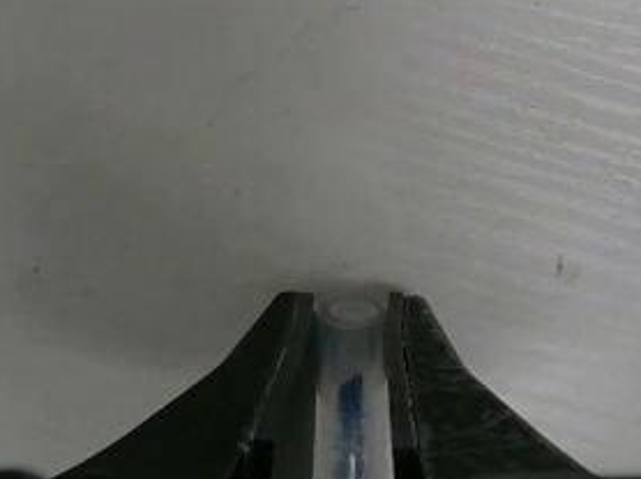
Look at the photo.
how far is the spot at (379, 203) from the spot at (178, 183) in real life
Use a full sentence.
The spot at (178, 183) and the spot at (379, 203) are 3.3 centimeters apart.
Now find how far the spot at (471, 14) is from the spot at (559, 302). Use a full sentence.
The spot at (471, 14) lies at a distance from the spot at (559, 302) of about 5.0 centimeters.
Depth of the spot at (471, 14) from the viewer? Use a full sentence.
From where the picture was taken, the spot at (471, 14) is about 13.5 centimeters away.
